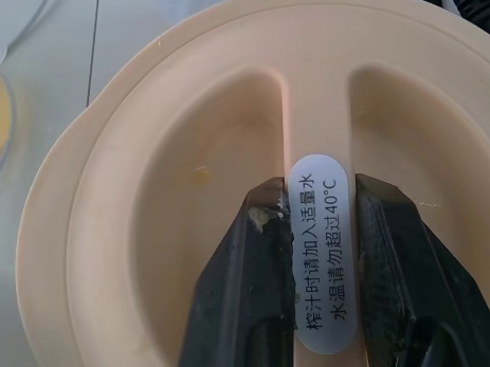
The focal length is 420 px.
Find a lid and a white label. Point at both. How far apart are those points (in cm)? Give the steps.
Lid: pixel (369, 78), depth ≈ 10.8 cm
White label: pixel (318, 181), depth ≈ 9.2 cm
Difference in the image plane ≈ 3.0 cm
Depth difference = 10.8 - 9.2 = 1.6 cm
Total distance = √(difference in the image plane² + depth difference²) = √(3.0² + 1.6²) = 3.4 cm
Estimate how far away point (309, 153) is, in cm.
9.5
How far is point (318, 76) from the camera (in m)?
0.105
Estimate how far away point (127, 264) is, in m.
0.096
